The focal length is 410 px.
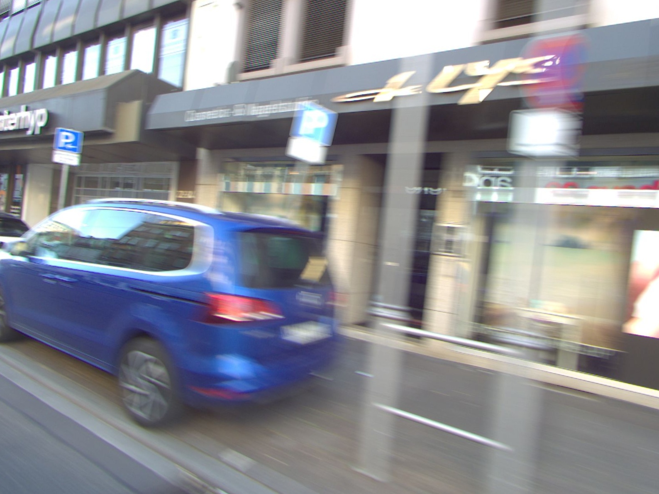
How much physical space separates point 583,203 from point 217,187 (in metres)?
6.61

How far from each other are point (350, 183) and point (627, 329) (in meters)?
4.32

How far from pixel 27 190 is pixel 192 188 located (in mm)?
8226

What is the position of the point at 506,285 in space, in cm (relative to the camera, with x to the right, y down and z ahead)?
(265, 56, 614)

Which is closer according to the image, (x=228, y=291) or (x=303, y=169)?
(x=228, y=291)

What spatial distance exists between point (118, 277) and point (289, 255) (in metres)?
1.42

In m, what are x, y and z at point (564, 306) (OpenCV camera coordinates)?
(3.28, 0.80, 5.70)

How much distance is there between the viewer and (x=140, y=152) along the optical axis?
889 centimetres

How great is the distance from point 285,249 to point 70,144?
287 inches

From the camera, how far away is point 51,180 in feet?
46.5

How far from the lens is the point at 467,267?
6248 mm

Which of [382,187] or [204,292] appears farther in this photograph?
[382,187]

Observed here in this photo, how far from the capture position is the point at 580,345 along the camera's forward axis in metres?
5.64

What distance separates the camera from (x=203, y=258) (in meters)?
2.95

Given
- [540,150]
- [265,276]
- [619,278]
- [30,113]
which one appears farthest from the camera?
[30,113]

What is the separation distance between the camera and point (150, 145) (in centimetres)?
818

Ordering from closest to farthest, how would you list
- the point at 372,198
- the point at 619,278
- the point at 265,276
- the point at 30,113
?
the point at 265,276 → the point at 619,278 → the point at 372,198 → the point at 30,113

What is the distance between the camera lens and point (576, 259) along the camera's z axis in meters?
5.17

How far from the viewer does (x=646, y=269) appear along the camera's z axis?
16.0 feet

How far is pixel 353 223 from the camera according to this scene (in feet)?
22.9

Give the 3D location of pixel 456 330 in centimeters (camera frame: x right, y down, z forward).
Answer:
(182, 116, 587)

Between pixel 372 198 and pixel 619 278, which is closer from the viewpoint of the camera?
pixel 619 278

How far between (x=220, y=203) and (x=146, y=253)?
551 cm
